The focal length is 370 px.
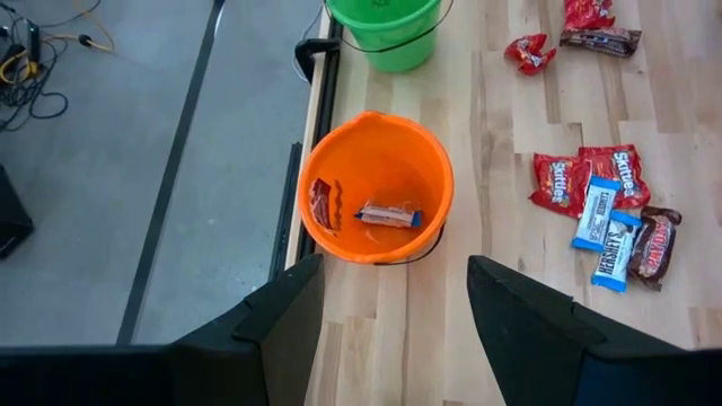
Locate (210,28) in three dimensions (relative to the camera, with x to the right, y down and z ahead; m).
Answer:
(-0.840, -0.973, 1.982)

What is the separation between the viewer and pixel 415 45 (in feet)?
1.685

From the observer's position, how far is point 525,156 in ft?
1.633

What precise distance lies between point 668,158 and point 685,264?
0.438 feet

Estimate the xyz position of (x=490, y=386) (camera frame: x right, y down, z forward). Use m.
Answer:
(0.148, 0.211, 0.426)

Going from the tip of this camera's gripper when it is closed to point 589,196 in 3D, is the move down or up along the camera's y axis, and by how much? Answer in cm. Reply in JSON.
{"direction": "up", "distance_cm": 3.1}

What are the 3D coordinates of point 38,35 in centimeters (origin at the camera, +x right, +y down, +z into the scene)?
(-206.3, -108.6, 229.9)

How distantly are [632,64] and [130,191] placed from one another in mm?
1972

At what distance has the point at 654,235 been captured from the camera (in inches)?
16.28

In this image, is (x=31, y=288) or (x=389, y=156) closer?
(x=389, y=156)

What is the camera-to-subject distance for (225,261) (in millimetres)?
1525

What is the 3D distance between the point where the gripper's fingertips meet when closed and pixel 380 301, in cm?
39.0

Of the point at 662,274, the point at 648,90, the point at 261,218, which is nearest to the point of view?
the point at 662,274

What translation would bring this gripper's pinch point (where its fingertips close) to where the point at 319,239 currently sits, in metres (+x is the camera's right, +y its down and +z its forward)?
(-0.057, 0.015, 0.274)

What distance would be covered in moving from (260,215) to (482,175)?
3.974 ft

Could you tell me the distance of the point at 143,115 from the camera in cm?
190.0

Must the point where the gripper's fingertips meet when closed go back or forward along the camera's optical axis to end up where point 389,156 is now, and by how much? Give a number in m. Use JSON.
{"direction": "forward", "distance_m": 0.356}

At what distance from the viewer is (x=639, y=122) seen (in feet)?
1.563

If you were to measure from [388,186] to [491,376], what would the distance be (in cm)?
26.8

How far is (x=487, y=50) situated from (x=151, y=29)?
7.322 ft

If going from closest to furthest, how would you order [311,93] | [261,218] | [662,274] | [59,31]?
[662,274]
[311,93]
[261,218]
[59,31]

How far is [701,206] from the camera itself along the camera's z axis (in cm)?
43.0

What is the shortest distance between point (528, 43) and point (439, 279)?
1.192ft

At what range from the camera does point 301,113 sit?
166.3cm

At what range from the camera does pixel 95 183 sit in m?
1.839

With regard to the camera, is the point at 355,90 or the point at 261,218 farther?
the point at 261,218
